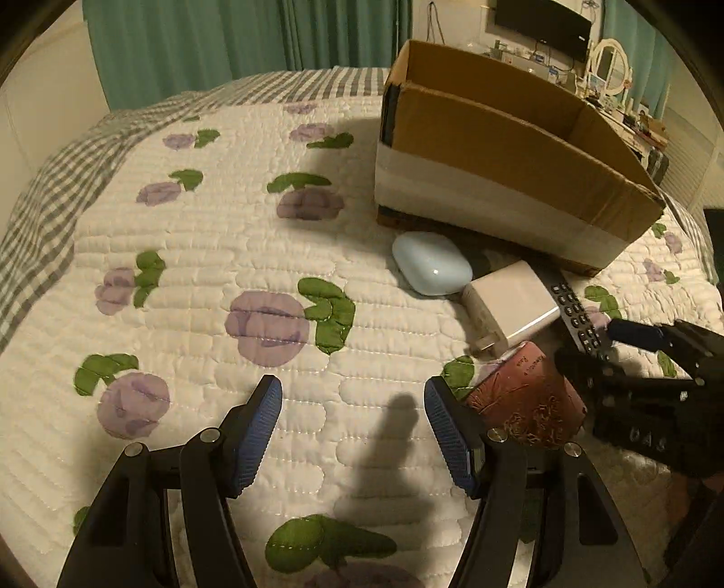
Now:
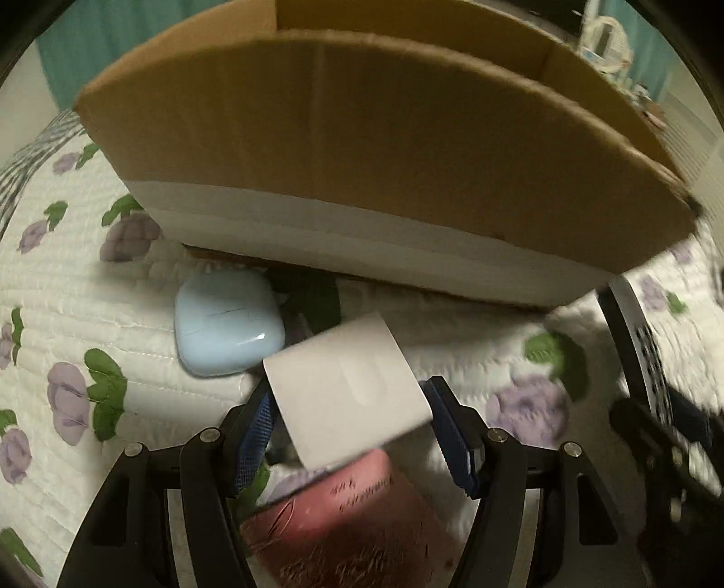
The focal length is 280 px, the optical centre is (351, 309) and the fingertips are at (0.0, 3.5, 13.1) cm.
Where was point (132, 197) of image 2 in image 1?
[303, 174]
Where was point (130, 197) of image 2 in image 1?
[294, 175]
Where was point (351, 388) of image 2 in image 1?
[521, 296]
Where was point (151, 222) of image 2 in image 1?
[335, 195]
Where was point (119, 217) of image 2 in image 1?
[292, 188]
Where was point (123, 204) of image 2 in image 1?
[288, 179]
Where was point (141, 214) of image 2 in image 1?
[322, 188]
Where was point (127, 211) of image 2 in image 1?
[301, 185]
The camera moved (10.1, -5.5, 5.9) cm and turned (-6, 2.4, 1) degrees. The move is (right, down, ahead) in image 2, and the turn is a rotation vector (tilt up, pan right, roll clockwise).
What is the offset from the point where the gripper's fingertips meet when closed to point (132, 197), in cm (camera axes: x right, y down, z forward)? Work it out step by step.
Same point in image 1: (303, 174)
Lens distortion: too large to triangulate
Estimated depth ≈ 14.3 cm
Right of the camera ≈ -15.8 cm
Down from the camera ≈ -8.1 cm
Offset = (right, down, depth) − fingertips = (-15.8, -8.1, 14.3) − (0.0, 3.5, 13.1) = (-15.8, -11.6, 1.2) cm
If I closed now, would that point be between the fingertips? no
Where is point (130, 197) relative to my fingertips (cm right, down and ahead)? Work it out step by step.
Same point in image 1: (294, 175)
Lens distortion: too large to triangulate
Estimated depth ≈ 14.3 cm
Right of the camera ≈ -16.1 cm
Down from the camera ≈ -8.2 cm
Offset = (right, down, depth) − fingertips = (-16.1, -8.2, 14.3) − (0.0, 3.5, 13.1) = (-16.1, -11.7, 1.2) cm
If I closed now, would that point be between the fingertips? no
